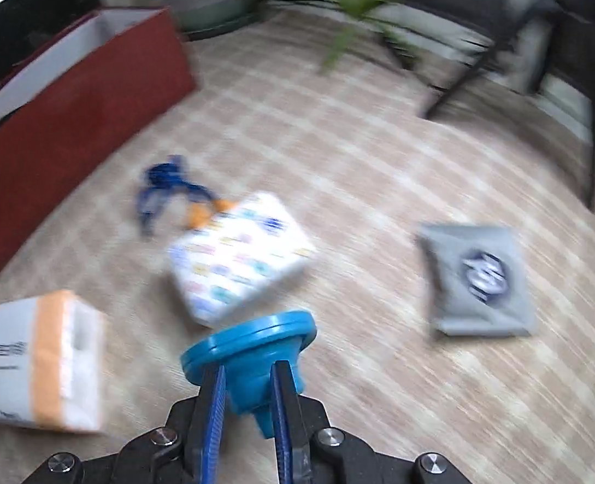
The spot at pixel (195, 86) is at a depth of 315 mm.
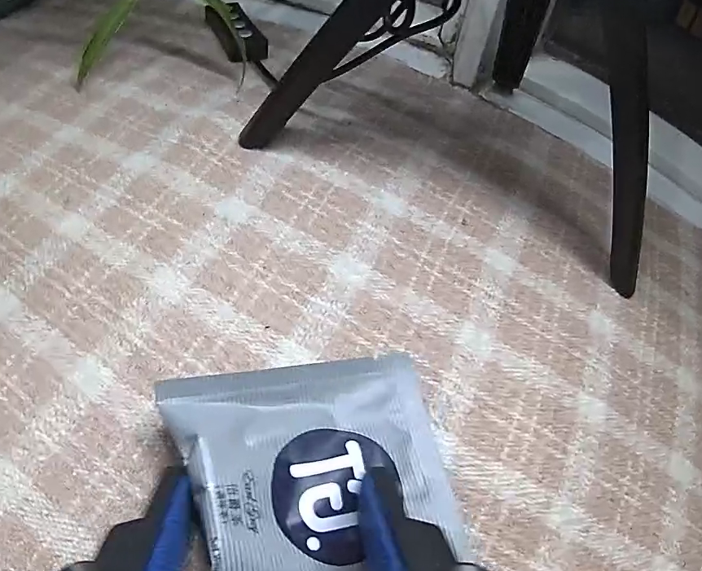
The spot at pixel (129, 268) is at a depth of 158 mm.
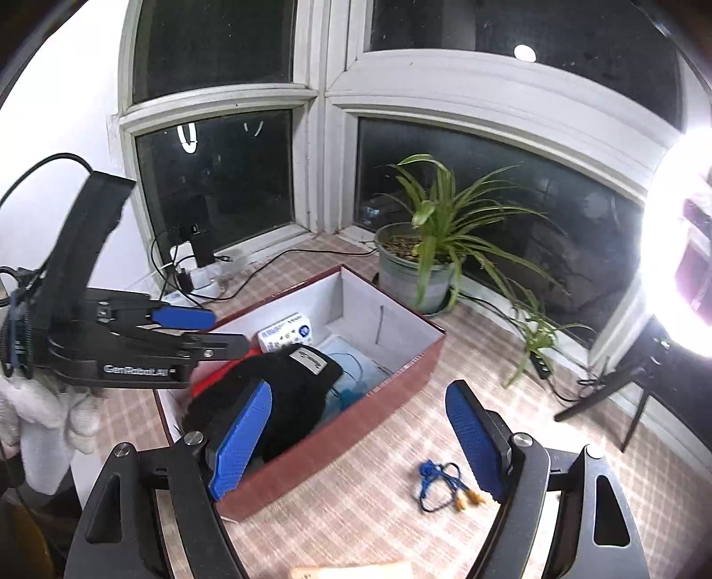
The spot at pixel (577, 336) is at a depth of 407 mm.
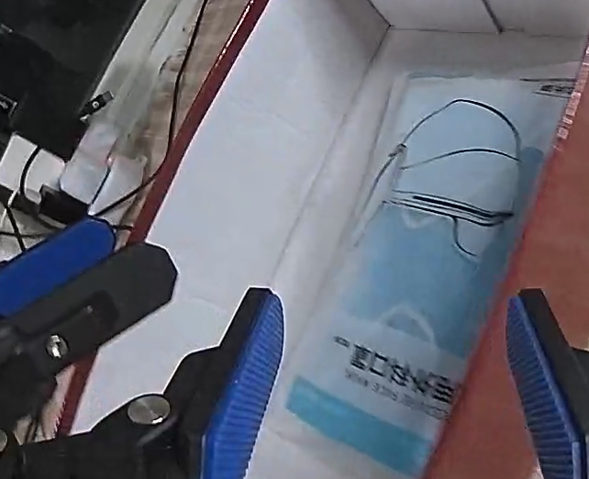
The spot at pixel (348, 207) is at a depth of 323 mm.
